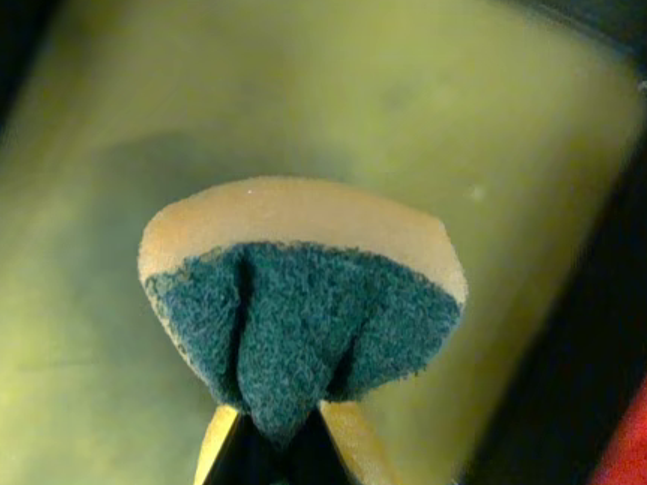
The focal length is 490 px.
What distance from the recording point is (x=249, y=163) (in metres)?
0.150

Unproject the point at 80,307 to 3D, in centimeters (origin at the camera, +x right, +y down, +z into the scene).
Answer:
(-7.6, 2.0, 14.6)

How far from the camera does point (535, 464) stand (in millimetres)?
133

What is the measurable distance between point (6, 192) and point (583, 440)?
17.6 cm

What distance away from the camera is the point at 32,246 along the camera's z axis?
5.68 inches

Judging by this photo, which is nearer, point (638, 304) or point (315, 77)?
point (638, 304)

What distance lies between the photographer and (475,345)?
0.507 ft

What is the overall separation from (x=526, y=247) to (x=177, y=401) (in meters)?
0.119

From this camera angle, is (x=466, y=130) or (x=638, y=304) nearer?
(x=638, y=304)

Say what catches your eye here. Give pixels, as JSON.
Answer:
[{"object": "sponge", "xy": [301, 286]}]

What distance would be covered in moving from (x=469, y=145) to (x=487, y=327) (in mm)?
56

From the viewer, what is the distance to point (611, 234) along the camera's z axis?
14.7 centimetres

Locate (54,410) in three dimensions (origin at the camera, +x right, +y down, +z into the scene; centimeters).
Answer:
(-8.5, 5.3, 14.5)

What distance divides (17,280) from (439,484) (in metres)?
0.147

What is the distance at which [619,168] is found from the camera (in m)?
0.155

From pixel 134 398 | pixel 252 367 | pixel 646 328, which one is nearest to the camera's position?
pixel 252 367

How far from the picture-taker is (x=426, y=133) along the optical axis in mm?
153

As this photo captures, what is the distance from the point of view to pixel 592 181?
0.156 m
